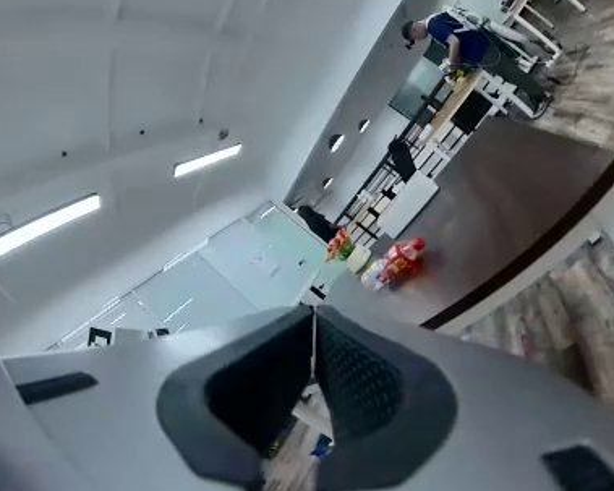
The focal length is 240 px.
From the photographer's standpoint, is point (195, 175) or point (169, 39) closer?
point (169, 39)

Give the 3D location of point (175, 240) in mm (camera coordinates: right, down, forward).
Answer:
(-2069, -14, 3664)

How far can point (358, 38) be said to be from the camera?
293.5 centimetres

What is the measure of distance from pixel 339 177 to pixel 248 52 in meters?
4.111

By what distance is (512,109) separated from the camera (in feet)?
7.367

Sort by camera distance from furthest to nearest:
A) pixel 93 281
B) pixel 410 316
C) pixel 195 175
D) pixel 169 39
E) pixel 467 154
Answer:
pixel 195 175, pixel 93 281, pixel 169 39, pixel 467 154, pixel 410 316

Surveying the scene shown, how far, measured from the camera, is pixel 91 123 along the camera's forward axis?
2.081m

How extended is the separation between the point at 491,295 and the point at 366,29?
425.8 cm

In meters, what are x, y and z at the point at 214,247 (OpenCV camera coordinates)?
(-1.502, 0.060, 3.920)

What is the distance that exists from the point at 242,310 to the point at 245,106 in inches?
138.06

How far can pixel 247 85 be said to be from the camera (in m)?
3.591

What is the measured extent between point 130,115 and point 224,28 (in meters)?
1.762

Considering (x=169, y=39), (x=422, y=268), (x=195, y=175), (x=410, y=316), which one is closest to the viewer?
(x=410, y=316)

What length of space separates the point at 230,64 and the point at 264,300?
3.717 metres

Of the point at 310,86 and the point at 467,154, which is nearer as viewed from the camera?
the point at 467,154

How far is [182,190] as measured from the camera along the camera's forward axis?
4014 mm

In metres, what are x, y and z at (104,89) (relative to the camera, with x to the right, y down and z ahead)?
(-2.321, -1.600, 1.921)

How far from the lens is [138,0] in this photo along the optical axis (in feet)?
4.601

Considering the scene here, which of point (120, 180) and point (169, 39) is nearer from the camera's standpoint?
point (169, 39)

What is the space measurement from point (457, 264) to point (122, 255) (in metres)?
3.960

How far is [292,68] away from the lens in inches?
142.29

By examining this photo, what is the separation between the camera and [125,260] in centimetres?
309.4

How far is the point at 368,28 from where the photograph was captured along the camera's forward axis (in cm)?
279.1
